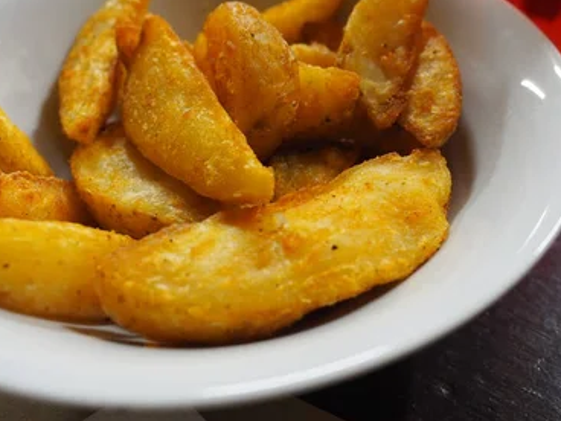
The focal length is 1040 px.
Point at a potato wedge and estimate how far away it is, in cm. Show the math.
Position in the image: (281, 255)
Edge pixels: (107, 310), (448, 194)
Size in the image = sqrt((448 - 107)**2 + (310 - 194)**2) = 360 px
Actual size ~ 8.5 cm
Depth = focal length * actual size / size in the image = 1040 * 8.5 / 360 = 24.6 cm
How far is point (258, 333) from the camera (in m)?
0.241
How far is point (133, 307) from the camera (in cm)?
23.4
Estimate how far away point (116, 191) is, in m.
0.274
